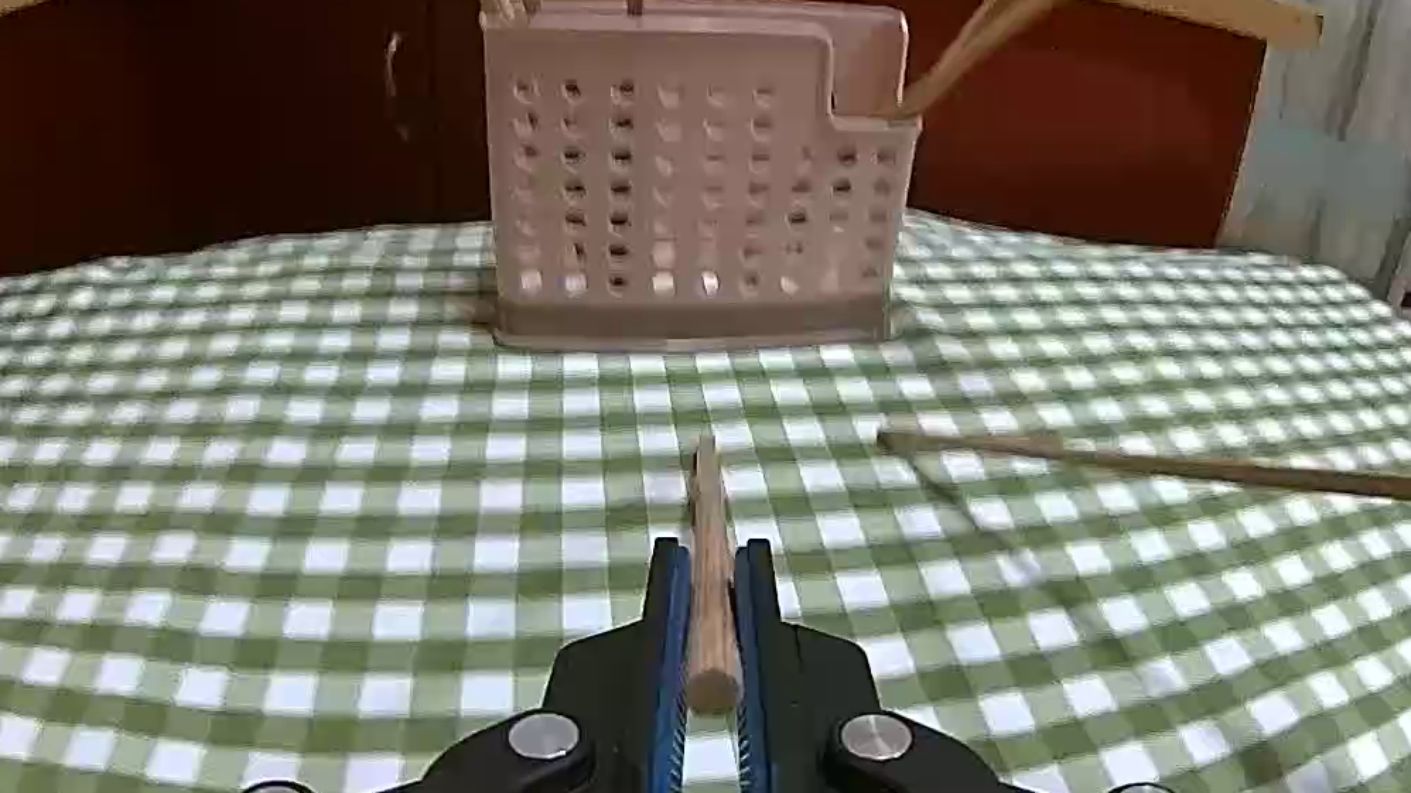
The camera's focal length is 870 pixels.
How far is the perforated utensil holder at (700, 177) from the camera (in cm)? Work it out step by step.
Physical size ~ 17.8 cm
Edges: (491, 173), (909, 173)
Size in pixels = 909 - 491 = 418 px
Depth = focal length * physical size / size in pixels = 870 * 17.8 / 418 = 37.0 cm
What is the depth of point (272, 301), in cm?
40.8
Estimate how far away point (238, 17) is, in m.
0.726
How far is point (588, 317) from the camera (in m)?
0.378
